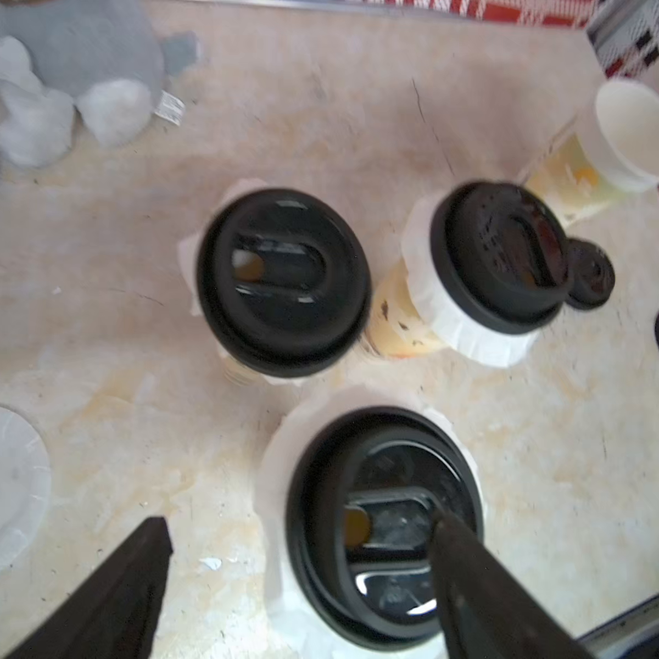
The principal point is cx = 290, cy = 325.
Q1. From the gripper camera's point of view, where exactly is the black lid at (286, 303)? Please answer with x, y, z in cm using the axes x right, y down, z forward.
A1. (-0.5, -0.9, 16.4)

Q2. Starting at the gripper's fingertips, how far do you go along each camera axis (x right, y down, z forward) to get to the cup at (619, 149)? Answer in cm as x, y, z.
A2. (24.6, -17.6, 18.7)

